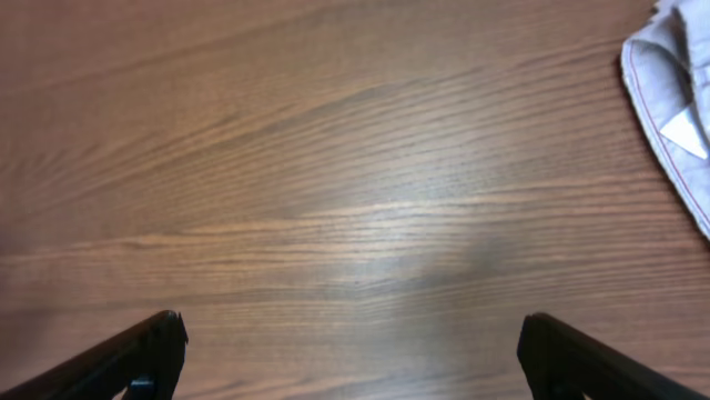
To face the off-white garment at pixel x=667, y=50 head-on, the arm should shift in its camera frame up.
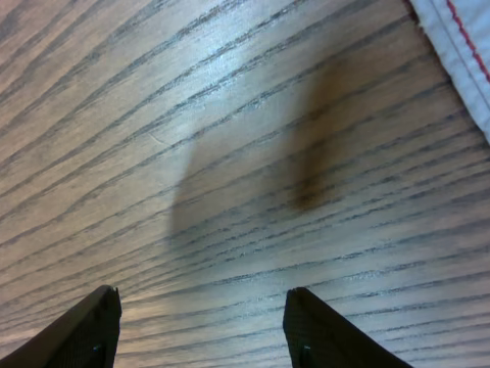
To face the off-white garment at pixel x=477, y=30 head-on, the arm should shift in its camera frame up.
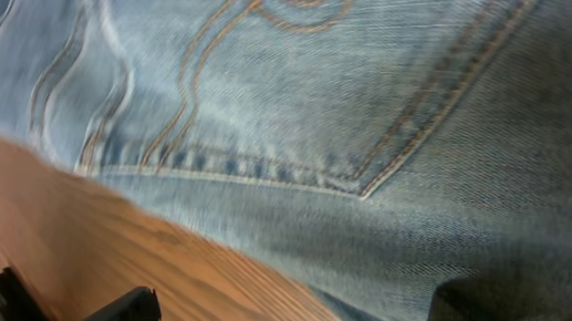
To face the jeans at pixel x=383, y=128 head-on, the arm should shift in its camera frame up.
